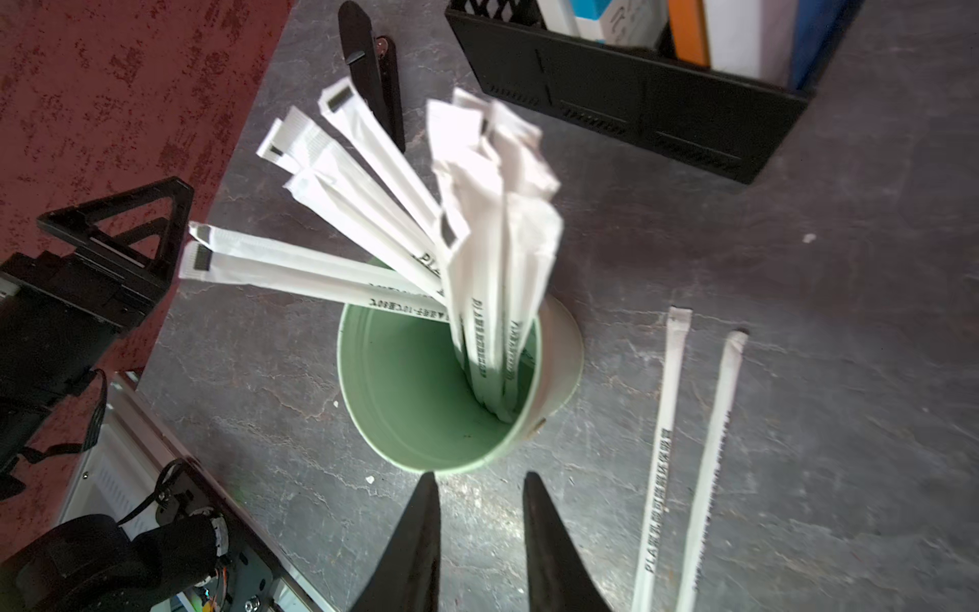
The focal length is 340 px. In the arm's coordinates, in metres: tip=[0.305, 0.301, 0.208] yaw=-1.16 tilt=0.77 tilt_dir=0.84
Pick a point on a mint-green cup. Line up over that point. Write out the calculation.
Mint-green cup: at (426, 438)
Spot straight below the gripper: (577, 423)
Offset right in the image ≈ -0.064 m
Offset up in the image ≈ 0.001 m
Image right, in the arm's axes = (cos(yaw), sin(yaw)) = (cos(-1.16), sin(-1.16)) = (0.399, -0.917)
Image up, in the arm's axes = (-sin(yaw), cos(yaw)) = (0.917, 0.399)
Move = offset right × image right + offset up × image up = -0.064 × (0.399, -0.917) + 0.001 × (0.917, 0.399) = (-0.025, 0.059) m
New position = tip + move = (0.305, 0.301) + (-0.025, 0.059) = (0.280, 0.360) m
Distance to move = √((-0.025)² + 0.059²) = 0.064 m
Lined up already (within 0.02 m)? 0.064 ≥ 0.02, so no
